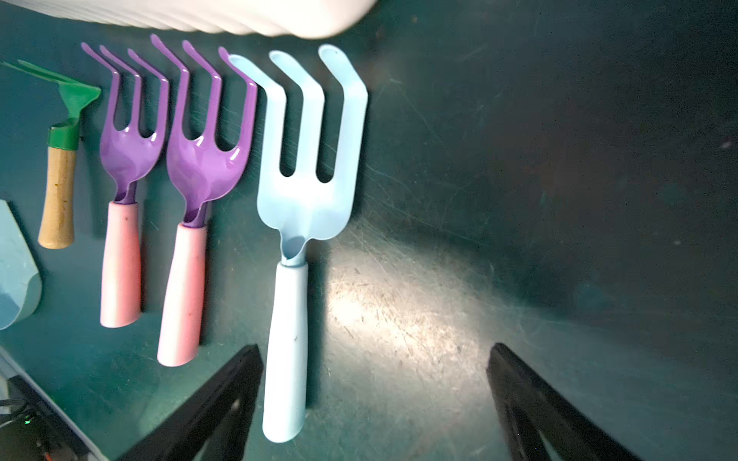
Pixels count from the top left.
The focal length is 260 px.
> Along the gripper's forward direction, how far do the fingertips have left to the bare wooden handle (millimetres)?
162 millimeters.
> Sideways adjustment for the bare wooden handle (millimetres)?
Maybe 285 millimeters left.
